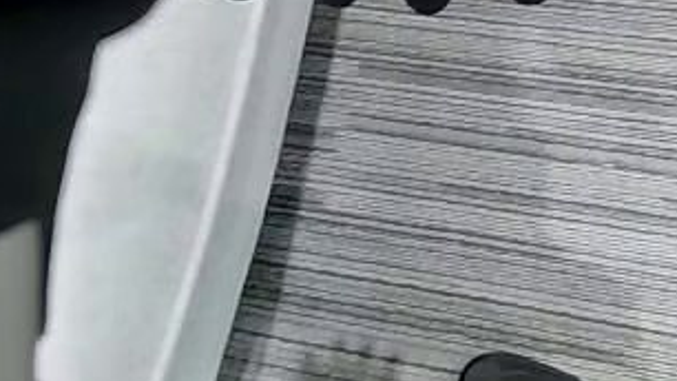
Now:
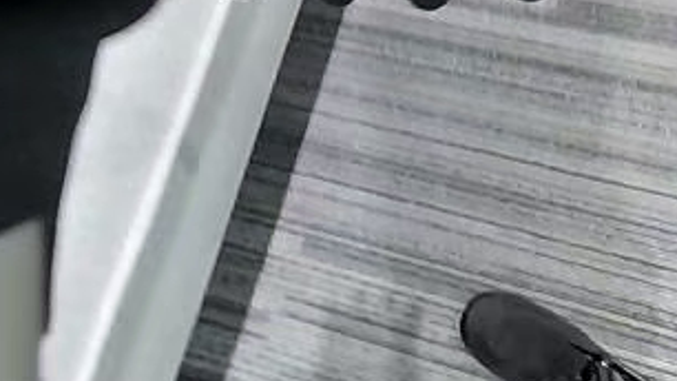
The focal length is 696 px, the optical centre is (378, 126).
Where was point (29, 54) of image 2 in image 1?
on the gripper
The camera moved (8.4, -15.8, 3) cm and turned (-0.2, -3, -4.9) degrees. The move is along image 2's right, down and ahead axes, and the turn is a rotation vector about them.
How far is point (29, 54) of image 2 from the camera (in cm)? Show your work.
Match in image 1: it moves with the camera, so can't triangulate
Estimated depth ≈ 6.3 cm
